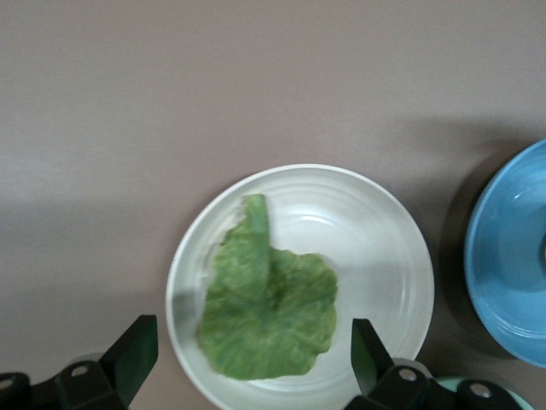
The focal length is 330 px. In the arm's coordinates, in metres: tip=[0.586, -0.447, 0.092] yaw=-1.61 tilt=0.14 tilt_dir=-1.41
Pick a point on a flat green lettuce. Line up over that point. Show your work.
Flat green lettuce: at (268, 317)
Where the gripper would land: (247, 290)
Gap right in the image ≈ 0.016 m
Gap up in the image ≈ -0.024 m
Image right, in the arm's axes = (cos(yaw), sin(yaw)) = (cos(-1.61), sin(-1.61)) = (-0.039, -0.999)
Image up, in the arm's axes = (-sin(yaw), cos(yaw)) = (0.999, -0.039)
Move = gap right · image right + gap up · image up = 0.016 · (-0.039, -0.999) + (-0.024) · (0.999, -0.039) = (-0.025, -0.015) m
New position = tip + move = (0.586, -0.447) + (-0.025, -0.015) = (0.561, -0.462) m
Distance to move = √((-0.025)² + (-0.015)²) = 0.029 m
Lined up before the move (within 0.02 m)? 0.029 ≥ 0.02, so no
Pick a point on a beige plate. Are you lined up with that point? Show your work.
Beige plate: at (375, 248)
Where the gripper would land: (247, 290)
Gap right in the image ≈ 0.103 m
Gap up in the image ≈ 0.023 m
Image right, in the arm's axes = (cos(yaw), sin(yaw)) = (cos(-1.61), sin(-1.61)) = (-0.039, -0.999)
Image up, in the arm's axes = (-sin(yaw), cos(yaw)) = (0.999, -0.039)
Move = gap right · image right + gap up · image up = 0.103 · (-0.039, -0.999) + 0.023 · (0.999, -0.039) = (0.019, -0.104) m
New position = tip + move = (0.586, -0.447) + (0.019, -0.104) = (0.605, -0.551) m
Distance to move = √(0.019² + (-0.104)²) = 0.106 m
Lined up (within 0.02 m)? 0.106 ≥ 0.02, so no
